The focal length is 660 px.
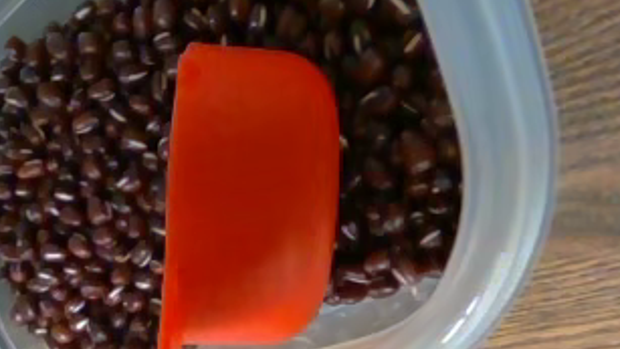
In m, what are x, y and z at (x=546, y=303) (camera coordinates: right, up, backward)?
(0.055, -0.031, -0.167)

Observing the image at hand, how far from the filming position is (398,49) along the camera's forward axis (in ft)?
0.448

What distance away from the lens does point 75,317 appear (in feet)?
0.562

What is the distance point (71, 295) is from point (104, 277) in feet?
0.043

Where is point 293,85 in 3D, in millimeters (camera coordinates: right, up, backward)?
(-3, 16, -121)

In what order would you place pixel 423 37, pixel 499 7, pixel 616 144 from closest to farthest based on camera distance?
1. pixel 499 7
2. pixel 423 37
3. pixel 616 144

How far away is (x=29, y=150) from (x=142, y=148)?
37 millimetres

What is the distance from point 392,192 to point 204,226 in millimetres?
47

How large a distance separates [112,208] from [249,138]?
68 mm

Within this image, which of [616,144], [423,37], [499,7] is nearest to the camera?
[499,7]

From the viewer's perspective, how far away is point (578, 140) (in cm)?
16.1

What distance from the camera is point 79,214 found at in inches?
6.64

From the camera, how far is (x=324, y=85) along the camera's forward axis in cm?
12.5

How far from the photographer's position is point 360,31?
0.454 ft

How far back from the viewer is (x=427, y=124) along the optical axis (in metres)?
0.134

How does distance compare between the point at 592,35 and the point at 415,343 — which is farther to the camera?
the point at 592,35

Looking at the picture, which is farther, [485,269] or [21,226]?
[21,226]

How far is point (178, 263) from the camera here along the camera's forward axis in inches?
4.12

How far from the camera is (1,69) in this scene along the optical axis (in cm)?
17.4

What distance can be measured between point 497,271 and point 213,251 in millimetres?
42

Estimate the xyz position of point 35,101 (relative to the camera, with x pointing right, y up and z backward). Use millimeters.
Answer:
(-75, 21, -172)

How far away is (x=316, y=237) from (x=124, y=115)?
2.87 inches

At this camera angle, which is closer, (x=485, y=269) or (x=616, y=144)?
(x=485, y=269)
